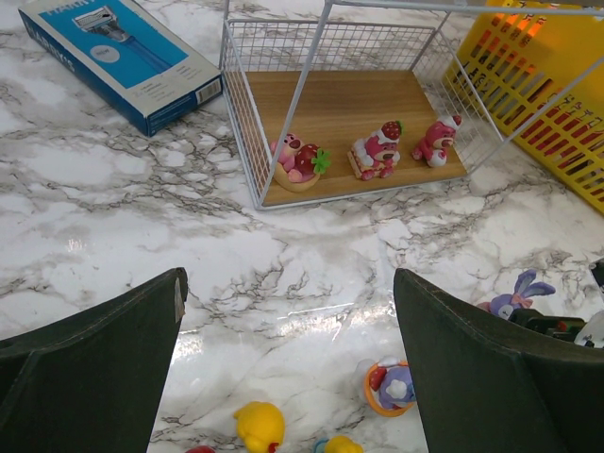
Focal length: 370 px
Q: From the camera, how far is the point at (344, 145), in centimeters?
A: The depth is 45.9 centimeters.
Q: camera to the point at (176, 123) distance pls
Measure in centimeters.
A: I'd estimate 42.2 centimeters.
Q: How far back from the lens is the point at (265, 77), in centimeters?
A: Somewhere near 47.1 centimeters.
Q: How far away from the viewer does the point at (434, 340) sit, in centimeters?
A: 10.5 centimeters or so.
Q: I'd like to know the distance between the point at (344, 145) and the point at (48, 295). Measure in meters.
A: 0.347 meters
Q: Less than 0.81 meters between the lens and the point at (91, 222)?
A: Yes
